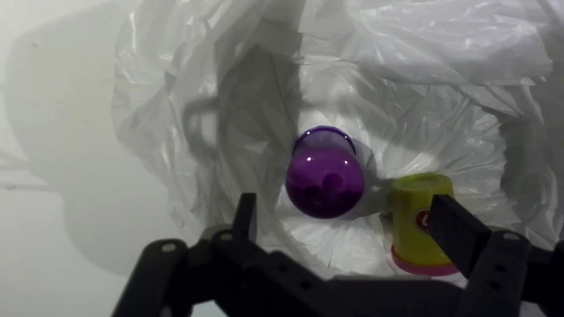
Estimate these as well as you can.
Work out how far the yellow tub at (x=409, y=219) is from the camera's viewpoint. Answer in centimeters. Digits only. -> 21.5
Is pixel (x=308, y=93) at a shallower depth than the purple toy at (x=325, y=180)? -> no
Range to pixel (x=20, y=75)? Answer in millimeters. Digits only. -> 251
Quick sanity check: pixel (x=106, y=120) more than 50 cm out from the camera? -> no
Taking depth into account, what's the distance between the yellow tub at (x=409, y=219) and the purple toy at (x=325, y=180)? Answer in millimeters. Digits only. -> 72
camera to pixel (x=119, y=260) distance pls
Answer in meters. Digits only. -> 0.309
